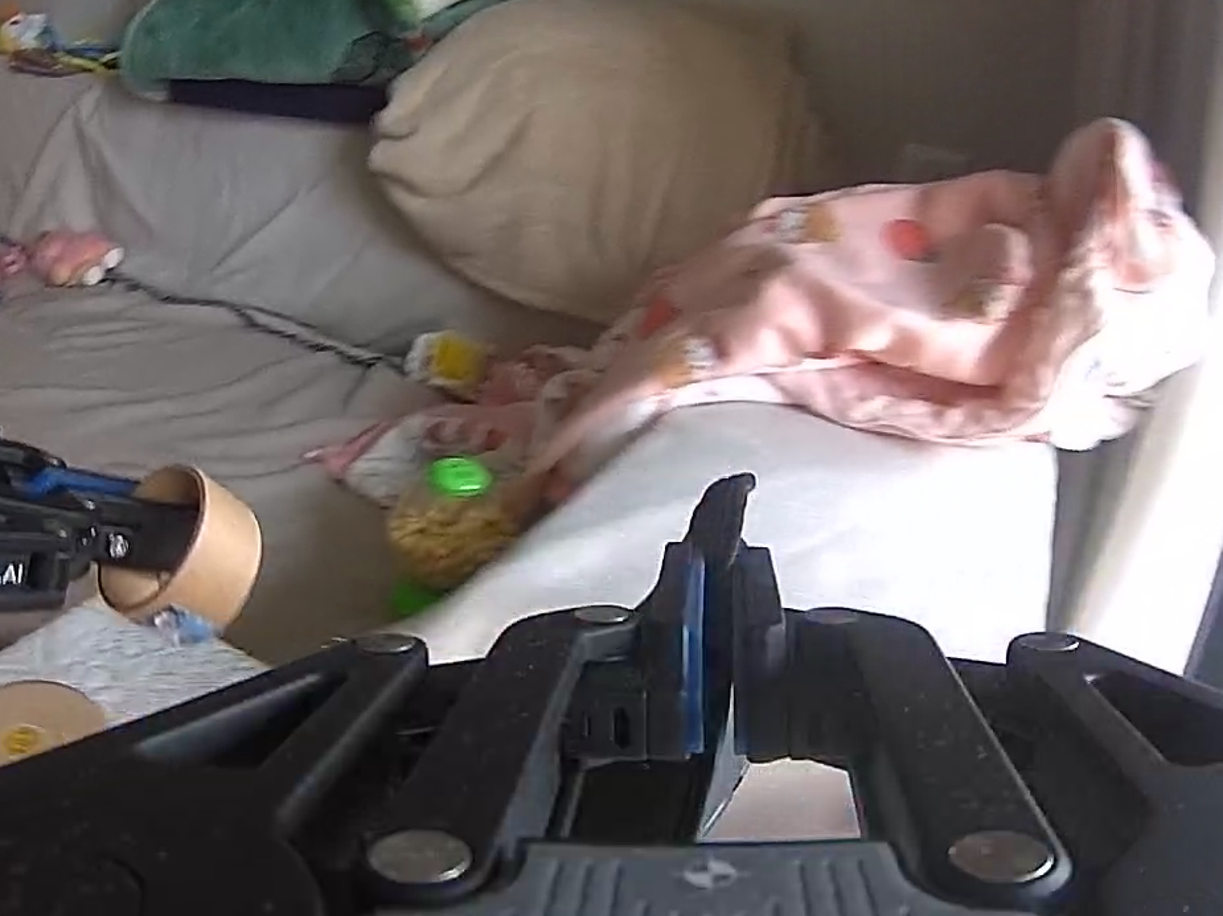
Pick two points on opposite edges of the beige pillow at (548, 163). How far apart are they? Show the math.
Real span: about 43.6 cm
Opposite edges: (429, 245), (760, 18)
Apparent span = sqrt((760 - 429)^2 + (245 - 18)^2) = 401 px
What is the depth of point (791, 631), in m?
0.102
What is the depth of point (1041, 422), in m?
0.549
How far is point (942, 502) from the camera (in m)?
0.513
